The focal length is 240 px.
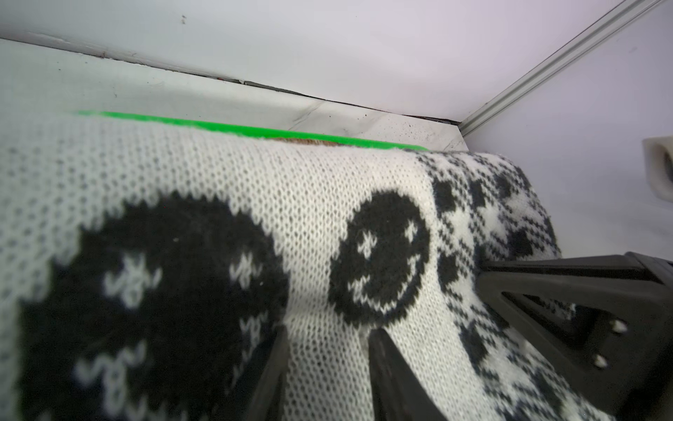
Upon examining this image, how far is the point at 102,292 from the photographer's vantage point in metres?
0.063

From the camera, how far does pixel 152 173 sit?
75 mm

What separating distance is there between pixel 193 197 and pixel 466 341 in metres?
0.174

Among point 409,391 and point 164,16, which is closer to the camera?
point 409,391

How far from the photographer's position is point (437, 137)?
0.494 m

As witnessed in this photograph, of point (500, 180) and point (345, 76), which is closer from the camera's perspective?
point (500, 180)

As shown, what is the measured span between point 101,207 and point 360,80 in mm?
341

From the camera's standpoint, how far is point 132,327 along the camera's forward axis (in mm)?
66

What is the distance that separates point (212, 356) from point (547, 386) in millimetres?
225

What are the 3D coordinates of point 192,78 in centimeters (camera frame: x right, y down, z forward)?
(-15.1, -13.0, 25.4)

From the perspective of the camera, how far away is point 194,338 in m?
0.074

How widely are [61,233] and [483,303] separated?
0.740 feet

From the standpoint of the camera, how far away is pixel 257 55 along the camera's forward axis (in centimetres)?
26.3

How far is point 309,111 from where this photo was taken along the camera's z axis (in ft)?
1.085

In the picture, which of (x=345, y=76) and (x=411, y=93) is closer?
(x=345, y=76)

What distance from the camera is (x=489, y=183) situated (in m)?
0.189

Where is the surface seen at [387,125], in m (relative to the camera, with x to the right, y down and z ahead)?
(0.095, -0.134, 0.413)
